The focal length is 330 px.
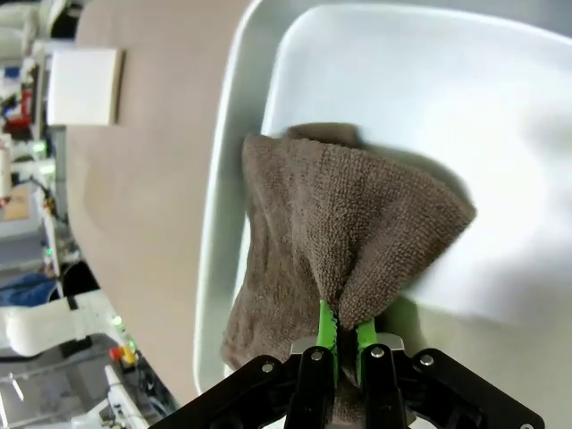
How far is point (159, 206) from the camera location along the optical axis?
323 mm

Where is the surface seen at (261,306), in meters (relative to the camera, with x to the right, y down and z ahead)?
(-0.012, 0.050, 0.195)

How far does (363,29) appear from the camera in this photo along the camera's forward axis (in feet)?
0.463

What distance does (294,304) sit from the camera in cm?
17.4

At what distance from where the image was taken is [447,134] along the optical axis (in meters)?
0.125

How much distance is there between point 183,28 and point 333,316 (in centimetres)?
27.4

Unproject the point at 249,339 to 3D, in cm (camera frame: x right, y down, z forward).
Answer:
(-2.0, 7.5, 20.4)

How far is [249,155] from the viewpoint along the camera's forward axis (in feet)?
0.598

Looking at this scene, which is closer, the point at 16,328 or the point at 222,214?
the point at 222,214

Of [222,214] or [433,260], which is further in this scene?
[222,214]

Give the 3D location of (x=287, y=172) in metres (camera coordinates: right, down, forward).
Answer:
(0.003, -0.026, 0.165)

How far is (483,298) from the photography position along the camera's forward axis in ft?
0.404

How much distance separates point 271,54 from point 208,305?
184mm

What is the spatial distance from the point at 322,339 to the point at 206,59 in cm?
22.5

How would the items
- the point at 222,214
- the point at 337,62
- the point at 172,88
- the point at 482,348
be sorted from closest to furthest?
the point at 482,348
the point at 337,62
the point at 222,214
the point at 172,88

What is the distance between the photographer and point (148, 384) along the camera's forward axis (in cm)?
84.7

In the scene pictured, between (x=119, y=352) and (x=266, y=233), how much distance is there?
3.068 ft

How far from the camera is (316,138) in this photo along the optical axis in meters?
0.168

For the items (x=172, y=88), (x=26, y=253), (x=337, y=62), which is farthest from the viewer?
(x=26, y=253)

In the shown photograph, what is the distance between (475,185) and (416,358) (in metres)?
0.075

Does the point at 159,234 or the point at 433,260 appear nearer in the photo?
the point at 433,260

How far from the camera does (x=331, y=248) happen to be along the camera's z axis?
136mm

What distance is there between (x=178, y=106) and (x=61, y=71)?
235mm
